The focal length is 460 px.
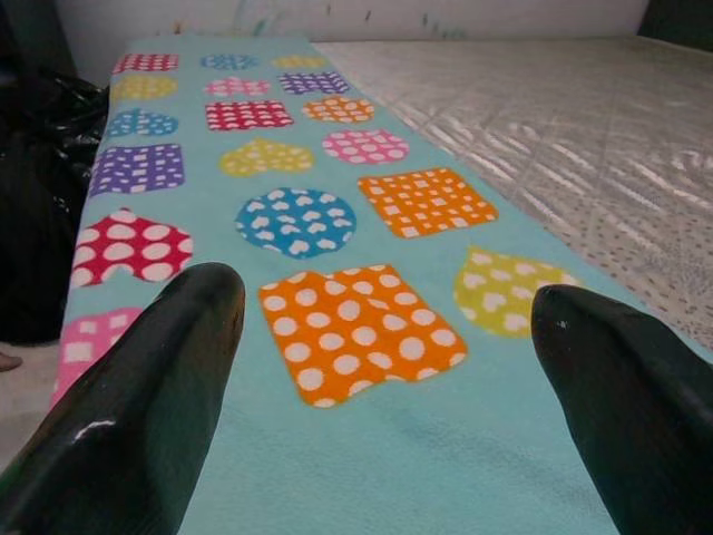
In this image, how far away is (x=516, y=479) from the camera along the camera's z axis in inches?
10.55

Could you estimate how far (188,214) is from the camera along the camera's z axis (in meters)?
0.494

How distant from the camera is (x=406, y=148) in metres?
0.674

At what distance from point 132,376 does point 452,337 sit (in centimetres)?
32.2

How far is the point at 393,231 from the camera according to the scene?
48.9 cm

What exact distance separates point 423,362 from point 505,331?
0.262ft

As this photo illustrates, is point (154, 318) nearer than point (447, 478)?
Yes

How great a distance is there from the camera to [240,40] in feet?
3.863

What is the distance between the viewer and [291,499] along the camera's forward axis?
25.4cm

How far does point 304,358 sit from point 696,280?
401 mm

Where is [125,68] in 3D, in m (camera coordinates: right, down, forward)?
(-0.476, -0.398, 0.918)

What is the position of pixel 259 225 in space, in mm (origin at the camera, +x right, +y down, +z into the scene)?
(-108, -42, 483)

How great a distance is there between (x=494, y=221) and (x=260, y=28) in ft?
3.398

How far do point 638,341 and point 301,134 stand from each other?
0.679 metres

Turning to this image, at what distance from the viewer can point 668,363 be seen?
0.216ft

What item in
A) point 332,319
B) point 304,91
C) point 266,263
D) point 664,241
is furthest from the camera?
point 304,91

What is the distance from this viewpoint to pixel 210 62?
3.242ft

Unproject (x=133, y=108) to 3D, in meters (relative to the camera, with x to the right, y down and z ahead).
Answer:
(-0.376, -0.259, 0.750)

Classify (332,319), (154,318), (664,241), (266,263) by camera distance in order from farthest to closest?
1. (664,241)
2. (266,263)
3. (332,319)
4. (154,318)

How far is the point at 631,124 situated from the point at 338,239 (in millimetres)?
681

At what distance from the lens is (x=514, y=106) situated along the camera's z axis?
887mm

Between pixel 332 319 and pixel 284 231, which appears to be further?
pixel 284 231

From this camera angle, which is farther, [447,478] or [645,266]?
[645,266]
